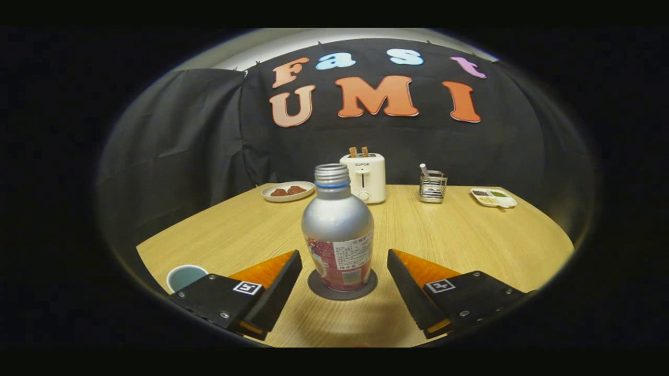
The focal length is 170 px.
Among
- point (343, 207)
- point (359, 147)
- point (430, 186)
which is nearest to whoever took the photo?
point (343, 207)

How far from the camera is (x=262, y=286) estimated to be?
0.245 feet

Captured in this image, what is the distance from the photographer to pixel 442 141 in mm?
603

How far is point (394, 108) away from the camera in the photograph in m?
0.634

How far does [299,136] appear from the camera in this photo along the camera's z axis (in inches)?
32.91

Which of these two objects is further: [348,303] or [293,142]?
[293,142]

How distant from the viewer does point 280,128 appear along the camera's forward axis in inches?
34.25

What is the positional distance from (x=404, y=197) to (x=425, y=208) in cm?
11.7

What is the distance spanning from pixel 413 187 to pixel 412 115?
36.5 centimetres

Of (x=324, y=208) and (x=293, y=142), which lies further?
(x=293, y=142)

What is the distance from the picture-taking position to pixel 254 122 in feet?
3.003

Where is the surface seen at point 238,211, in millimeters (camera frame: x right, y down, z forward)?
(-381, 90, 545)

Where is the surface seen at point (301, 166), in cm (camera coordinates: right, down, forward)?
(-20.5, -15.2, 88.2)

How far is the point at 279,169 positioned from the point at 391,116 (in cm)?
69.1

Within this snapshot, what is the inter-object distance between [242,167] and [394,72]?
110.7 centimetres

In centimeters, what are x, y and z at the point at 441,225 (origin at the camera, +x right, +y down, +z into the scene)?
(24.5, 9.4, 34.0)

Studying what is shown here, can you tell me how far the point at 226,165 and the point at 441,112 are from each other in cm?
125.9

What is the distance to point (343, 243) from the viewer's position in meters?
0.147

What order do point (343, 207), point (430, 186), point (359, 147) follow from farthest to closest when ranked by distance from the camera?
point (359, 147), point (430, 186), point (343, 207)

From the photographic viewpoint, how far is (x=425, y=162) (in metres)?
0.664

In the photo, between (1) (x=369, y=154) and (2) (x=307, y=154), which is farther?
(2) (x=307, y=154)

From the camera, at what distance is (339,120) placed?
739 millimetres

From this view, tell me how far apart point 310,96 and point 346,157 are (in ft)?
1.676
